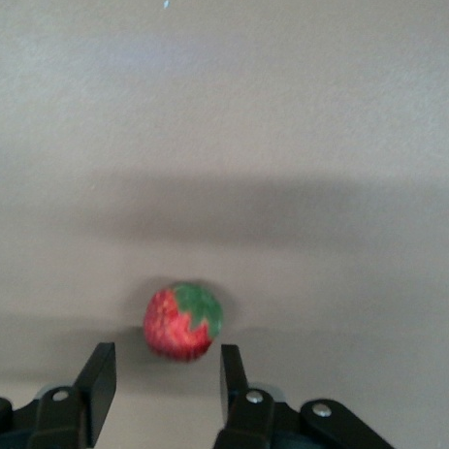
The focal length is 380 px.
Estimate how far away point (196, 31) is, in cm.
14.9
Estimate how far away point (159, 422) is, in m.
0.189
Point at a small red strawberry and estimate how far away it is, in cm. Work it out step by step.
Location: (184, 313)
Opposite edges: (171, 358), (194, 284)
Size in the image = √((194 − 171)² + (358 − 284)²) = 77 px
Actual size ≈ 3.3 cm
Distance = focal length × actual size ÷ size in the image = 380 × 3.3 ÷ 77 = 16.3 cm
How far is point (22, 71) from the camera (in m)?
0.149
